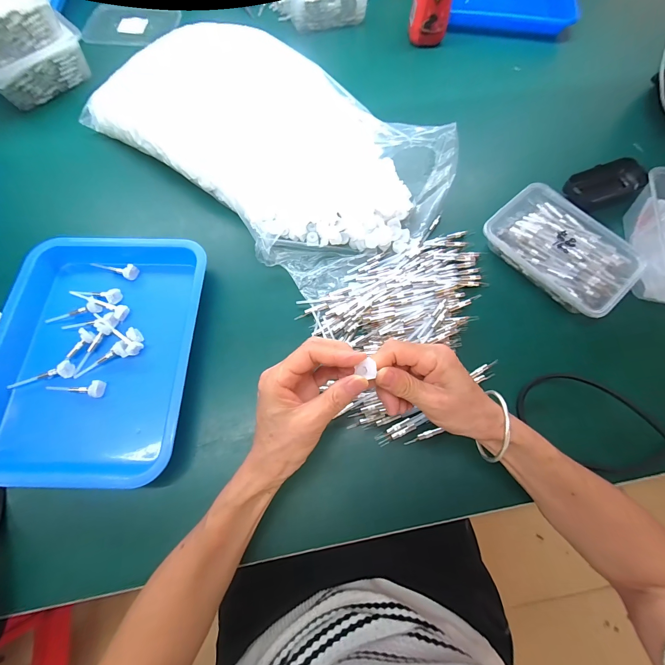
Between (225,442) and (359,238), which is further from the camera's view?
(359,238)

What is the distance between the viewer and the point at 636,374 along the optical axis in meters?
0.384

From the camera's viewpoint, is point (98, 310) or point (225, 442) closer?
point (225, 442)

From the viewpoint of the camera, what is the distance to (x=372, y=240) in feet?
1.382

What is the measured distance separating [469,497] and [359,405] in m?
0.144

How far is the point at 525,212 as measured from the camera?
43.7cm

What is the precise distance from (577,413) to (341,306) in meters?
0.318

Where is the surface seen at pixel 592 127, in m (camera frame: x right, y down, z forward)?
(0.435, -0.343, 0.531)

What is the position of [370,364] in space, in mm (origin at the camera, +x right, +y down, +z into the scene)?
(30, 25, 250)

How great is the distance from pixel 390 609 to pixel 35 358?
0.510 metres

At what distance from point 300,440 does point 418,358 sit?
0.374ft

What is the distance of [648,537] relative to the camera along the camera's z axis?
0.267m

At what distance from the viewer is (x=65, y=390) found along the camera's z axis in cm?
35.5

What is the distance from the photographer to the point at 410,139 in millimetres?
405

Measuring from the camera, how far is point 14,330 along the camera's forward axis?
1.216ft

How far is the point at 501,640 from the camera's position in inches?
15.96

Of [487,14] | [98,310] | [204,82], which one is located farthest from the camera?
[487,14]

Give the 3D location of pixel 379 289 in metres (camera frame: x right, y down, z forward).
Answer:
(0.057, -0.053, 0.385)

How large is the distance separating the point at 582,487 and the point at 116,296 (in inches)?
20.90

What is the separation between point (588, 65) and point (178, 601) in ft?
3.025

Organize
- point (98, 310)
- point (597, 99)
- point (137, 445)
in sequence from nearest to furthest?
point (137, 445), point (98, 310), point (597, 99)

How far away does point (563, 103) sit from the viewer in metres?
0.549

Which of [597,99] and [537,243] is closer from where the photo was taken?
[537,243]
